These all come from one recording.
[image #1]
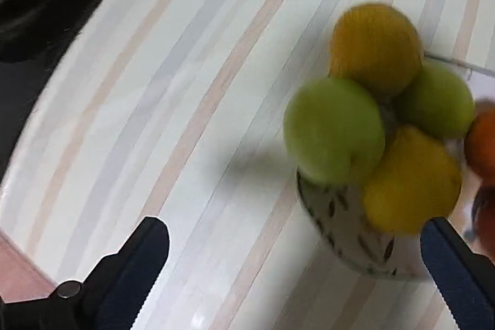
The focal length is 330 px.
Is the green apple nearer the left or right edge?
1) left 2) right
2
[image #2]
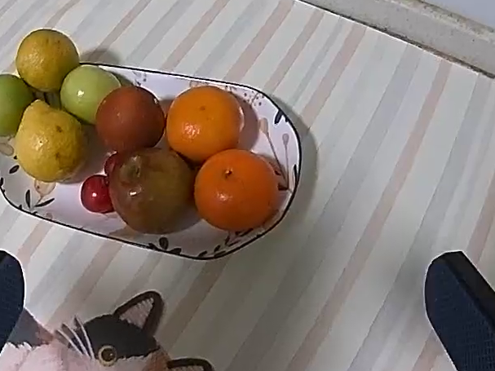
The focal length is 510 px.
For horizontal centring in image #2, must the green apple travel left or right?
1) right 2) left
1
